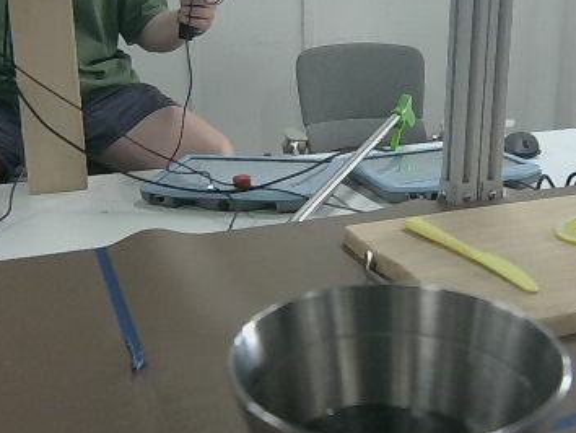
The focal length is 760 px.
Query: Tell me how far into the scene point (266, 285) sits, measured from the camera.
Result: 626mm.
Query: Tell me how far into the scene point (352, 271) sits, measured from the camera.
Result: 651mm.
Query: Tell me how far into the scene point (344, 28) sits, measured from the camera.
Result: 2795mm.
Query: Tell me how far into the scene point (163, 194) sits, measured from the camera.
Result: 1196mm.
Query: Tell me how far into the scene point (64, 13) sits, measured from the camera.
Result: 1216mm.
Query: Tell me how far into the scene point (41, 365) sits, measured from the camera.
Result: 509mm.
